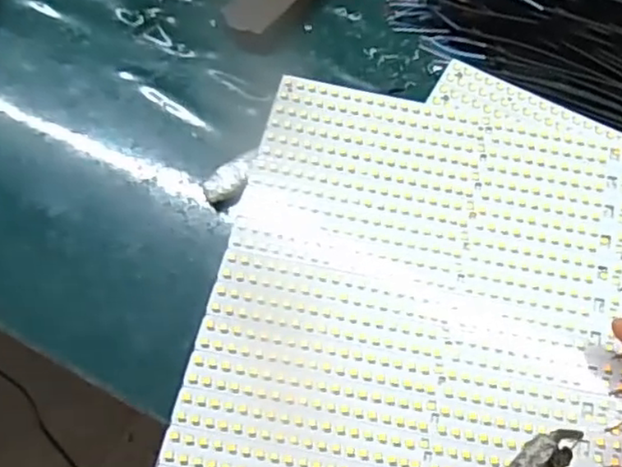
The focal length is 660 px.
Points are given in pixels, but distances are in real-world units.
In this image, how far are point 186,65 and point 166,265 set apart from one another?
0.464 feet

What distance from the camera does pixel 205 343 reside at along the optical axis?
1.062 ft

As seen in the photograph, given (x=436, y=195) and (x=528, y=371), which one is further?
(x=436, y=195)

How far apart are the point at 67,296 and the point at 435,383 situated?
0.212m

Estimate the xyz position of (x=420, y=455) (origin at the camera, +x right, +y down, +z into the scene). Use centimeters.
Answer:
(5.0, 10.2, 29.1)

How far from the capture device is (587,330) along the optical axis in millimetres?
306

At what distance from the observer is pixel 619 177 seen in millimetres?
341

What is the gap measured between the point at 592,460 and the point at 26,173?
355mm

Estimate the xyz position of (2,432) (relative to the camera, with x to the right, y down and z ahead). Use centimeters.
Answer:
(-45.2, 30.1, 104.6)

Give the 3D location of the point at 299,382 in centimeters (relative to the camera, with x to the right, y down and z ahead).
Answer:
(-0.4, 7.1, 31.2)

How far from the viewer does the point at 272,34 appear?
1.497ft

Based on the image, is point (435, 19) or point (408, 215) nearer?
point (408, 215)

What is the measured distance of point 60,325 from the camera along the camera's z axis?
382 mm

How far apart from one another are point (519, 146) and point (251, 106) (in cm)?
17.1

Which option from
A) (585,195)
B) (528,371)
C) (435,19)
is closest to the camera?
(528,371)

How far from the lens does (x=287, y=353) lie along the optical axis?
319mm

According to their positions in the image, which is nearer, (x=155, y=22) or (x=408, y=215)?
(x=408, y=215)

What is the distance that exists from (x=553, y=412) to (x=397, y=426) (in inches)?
2.92

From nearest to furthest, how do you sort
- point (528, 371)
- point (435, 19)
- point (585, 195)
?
point (528, 371) < point (585, 195) < point (435, 19)

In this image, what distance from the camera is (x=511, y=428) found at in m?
0.291

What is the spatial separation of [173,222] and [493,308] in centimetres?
19.3

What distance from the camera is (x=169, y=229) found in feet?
1.319

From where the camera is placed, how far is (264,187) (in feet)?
1.169
